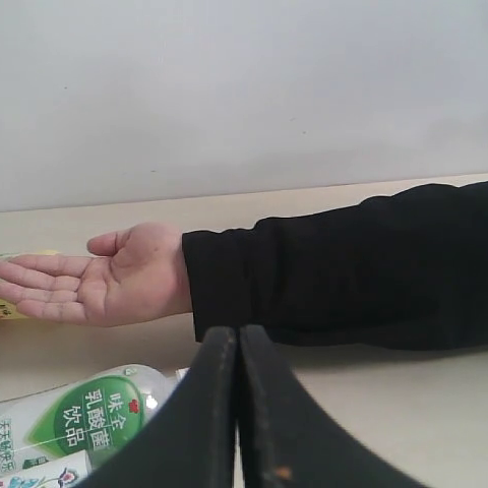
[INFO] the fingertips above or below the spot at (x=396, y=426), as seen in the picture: above
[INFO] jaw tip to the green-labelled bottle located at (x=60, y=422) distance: 207 mm
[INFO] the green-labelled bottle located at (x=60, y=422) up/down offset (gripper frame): 131 mm down
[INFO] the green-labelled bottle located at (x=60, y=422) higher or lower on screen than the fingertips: lower
